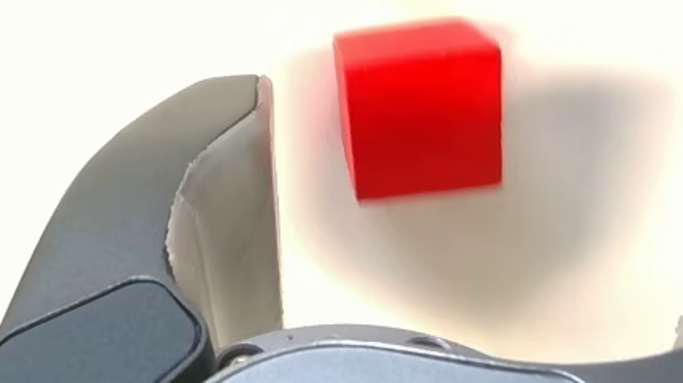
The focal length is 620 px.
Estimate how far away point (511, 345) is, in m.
0.23
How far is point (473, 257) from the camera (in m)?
0.22
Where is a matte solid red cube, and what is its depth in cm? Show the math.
Location: (420, 103)
Edge pixels: (342, 117), (500, 98)
Apparent size = √((500 − 342)² + (117 − 98)²) = 159 px
Actual size ≈ 4.2 cm
Depth = focal length × actual size / apparent size = 620 × 4.2 / 159 = 16.4 cm
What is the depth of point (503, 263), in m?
0.22
